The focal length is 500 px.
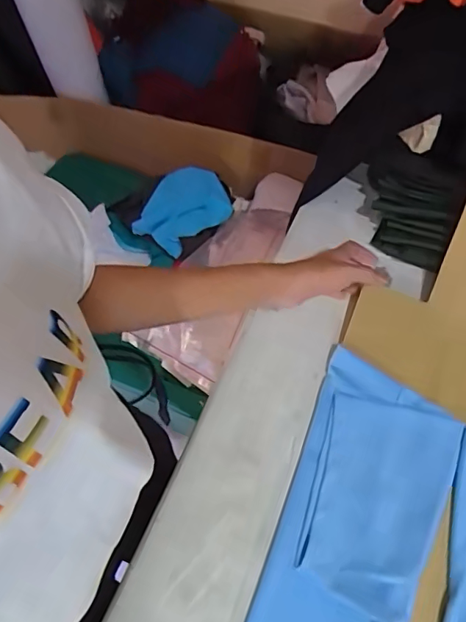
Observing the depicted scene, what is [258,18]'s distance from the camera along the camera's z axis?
124.9 centimetres

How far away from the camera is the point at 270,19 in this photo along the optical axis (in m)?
1.224

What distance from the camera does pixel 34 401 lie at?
0.753ft

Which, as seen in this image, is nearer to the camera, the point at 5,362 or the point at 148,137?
the point at 5,362

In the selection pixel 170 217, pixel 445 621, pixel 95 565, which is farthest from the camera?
pixel 170 217

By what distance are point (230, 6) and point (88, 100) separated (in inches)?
19.17

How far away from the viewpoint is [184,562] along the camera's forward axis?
0.416 m

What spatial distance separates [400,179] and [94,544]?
1.545 feet

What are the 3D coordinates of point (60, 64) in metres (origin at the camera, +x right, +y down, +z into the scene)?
(-0.355, -0.508, 1.024)

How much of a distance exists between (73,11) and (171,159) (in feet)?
1.107

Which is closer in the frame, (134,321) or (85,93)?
(134,321)

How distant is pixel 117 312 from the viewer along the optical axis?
1.408ft

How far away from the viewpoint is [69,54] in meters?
1.014

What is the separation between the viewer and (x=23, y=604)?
265mm

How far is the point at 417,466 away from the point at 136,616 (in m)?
0.267

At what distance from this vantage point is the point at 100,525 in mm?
307

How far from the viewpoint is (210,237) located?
0.921 meters

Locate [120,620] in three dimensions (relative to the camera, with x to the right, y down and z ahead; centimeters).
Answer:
(-9.0, 24.8, 39.8)

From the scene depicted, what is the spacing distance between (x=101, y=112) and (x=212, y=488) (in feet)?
2.989

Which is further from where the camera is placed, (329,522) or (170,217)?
(170,217)

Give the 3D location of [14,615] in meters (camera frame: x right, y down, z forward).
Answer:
(-0.115, 0.160, 0.261)

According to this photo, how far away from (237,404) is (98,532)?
0.661 ft

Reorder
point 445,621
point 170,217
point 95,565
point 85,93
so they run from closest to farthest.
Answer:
point 95,565 < point 445,621 < point 170,217 < point 85,93
